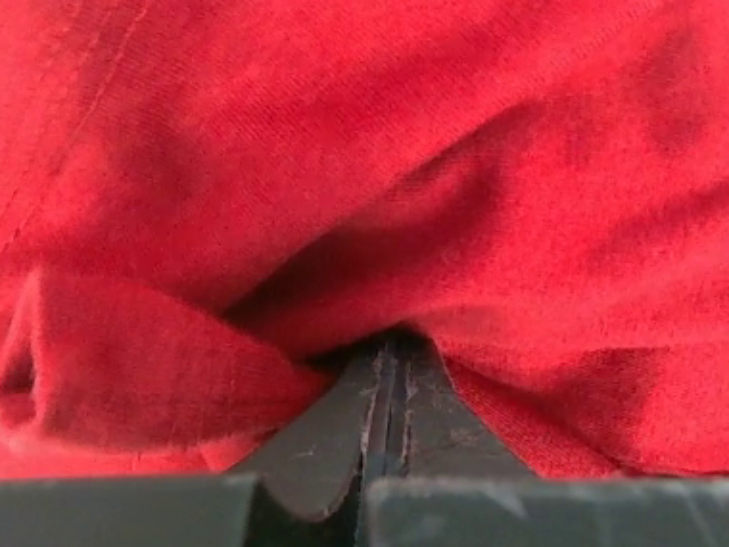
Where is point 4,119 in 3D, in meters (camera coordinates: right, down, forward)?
(-0.054, -0.023, 0.118)

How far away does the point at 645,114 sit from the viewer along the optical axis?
11.7 centimetres

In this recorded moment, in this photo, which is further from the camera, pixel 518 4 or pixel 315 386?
pixel 315 386

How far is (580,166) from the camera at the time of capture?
11.9cm

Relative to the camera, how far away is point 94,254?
0.417 feet

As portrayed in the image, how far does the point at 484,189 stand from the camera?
122mm

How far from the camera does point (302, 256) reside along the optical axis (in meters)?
0.13

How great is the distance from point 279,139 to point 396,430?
0.05 metres

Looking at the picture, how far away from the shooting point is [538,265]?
0.400ft

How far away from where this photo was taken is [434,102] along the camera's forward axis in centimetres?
11.4

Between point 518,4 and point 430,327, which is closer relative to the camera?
point 518,4

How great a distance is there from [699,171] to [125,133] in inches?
3.60

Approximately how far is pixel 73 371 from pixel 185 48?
0.171 ft

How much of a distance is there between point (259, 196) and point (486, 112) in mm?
38

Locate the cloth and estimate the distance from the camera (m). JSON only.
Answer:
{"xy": [390, 133], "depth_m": 0.115}

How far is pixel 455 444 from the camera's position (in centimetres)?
8.7

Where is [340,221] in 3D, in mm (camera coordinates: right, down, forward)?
(-4, -9, 124)
